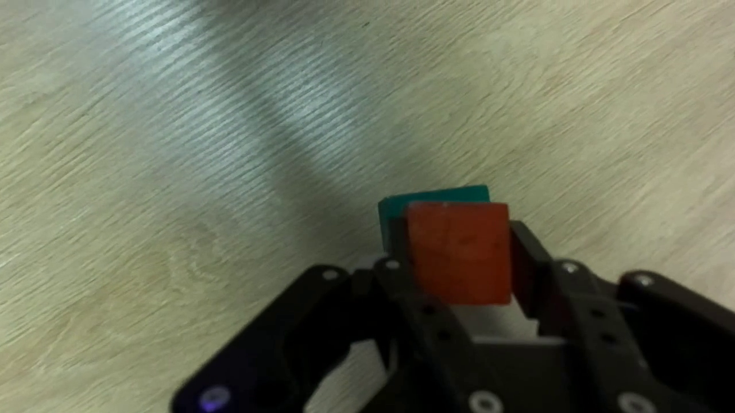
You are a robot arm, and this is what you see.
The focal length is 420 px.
What is the distance between the camera and pixel (x=14, y=94)?

From the lens, pixel (x=14, y=94) is about 24.4 cm away.

What is the distance between the camera and pixel (x=457, y=158)?

From the lens, pixel (x=457, y=158) is about 26.1 cm away.

What is the distance between the camera and pixel (x=666, y=283)?

From the lens, pixel (x=666, y=283) is about 11.7 cm away.

What is the distance between the camera and pixel (x=491, y=280)?

From the lens, pixel (x=491, y=280) is about 15.1 cm away.

What is the distance between the camera and pixel (x=676, y=200)?

From the lens, pixel (x=676, y=200) is about 27.0 cm away.

What is the distance between the camera and pixel (x=345, y=123)?

From the lens, pixel (x=345, y=123) is about 25.6 cm away.

In this picture, how far from the camera is pixel (x=592, y=300)?

The camera depth at pixel (x=592, y=300) is 10.5 cm.

For the log: distance between pixel (x=676, y=200) and pixel (x=345, y=123)?

The estimated distance from pixel (x=345, y=123) to pixel (x=676, y=200) is 21.6 cm.

